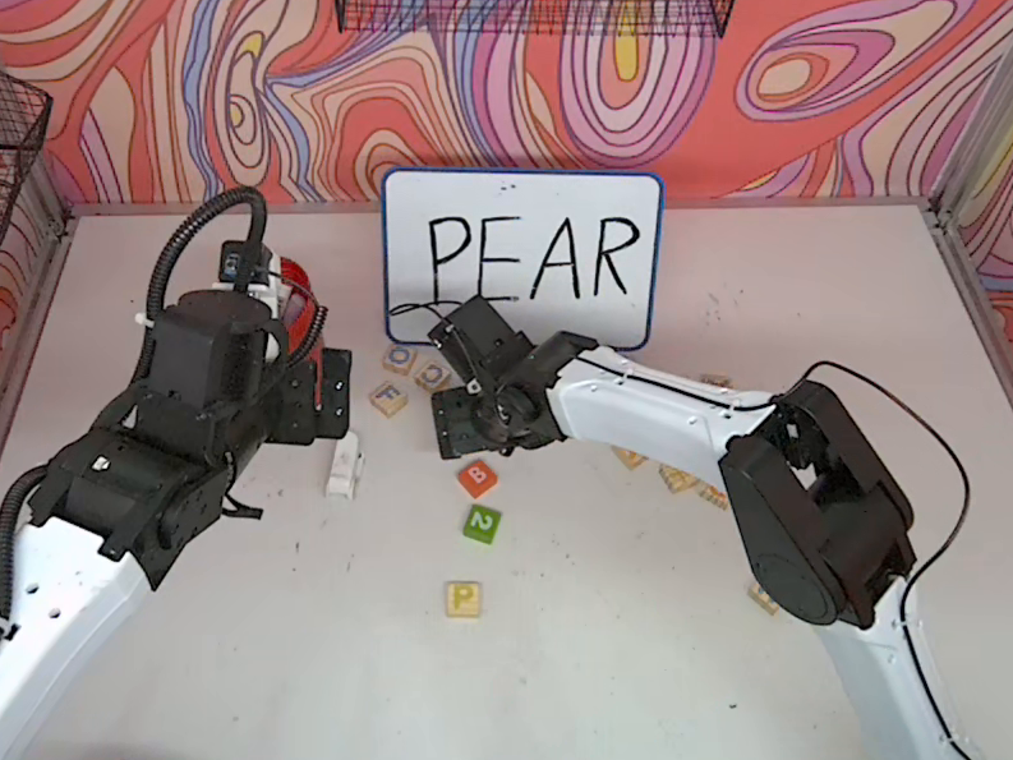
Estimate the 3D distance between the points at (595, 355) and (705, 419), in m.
0.13
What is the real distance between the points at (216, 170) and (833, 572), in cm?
91.0
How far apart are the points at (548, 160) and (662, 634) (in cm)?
60.2
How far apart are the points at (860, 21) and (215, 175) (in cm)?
80.7
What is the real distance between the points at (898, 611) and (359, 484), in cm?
53.4
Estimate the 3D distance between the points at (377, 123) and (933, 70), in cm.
67.4
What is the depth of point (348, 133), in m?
1.18
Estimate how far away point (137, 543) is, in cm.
48.7
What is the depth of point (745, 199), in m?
1.26
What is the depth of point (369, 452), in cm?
99.9
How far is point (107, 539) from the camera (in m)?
0.48
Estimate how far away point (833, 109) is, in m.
1.17
